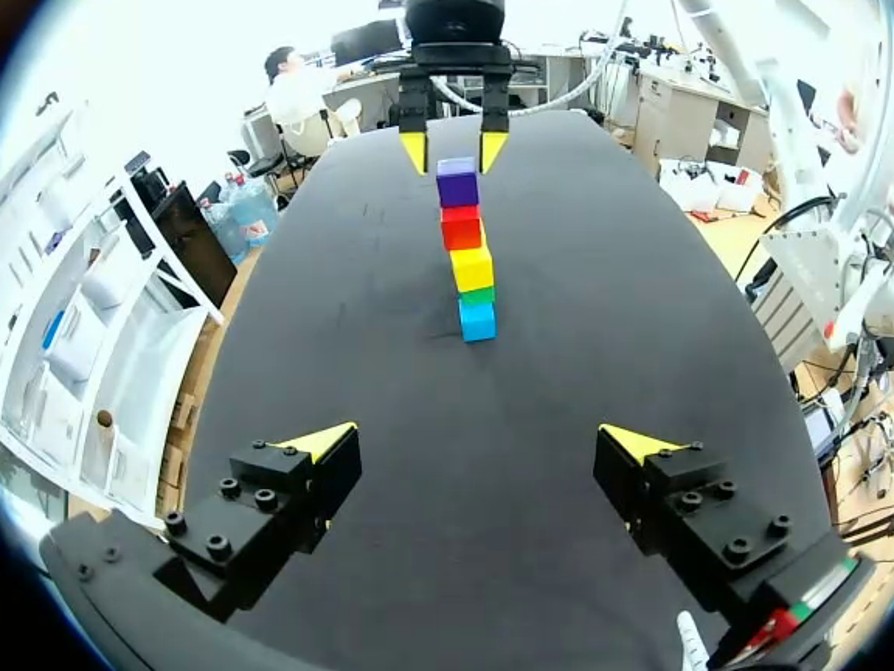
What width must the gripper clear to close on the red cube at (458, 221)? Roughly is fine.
It's about 3 centimeters across.
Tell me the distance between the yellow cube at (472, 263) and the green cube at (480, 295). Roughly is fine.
Roughly 4 centimeters in a straight line.
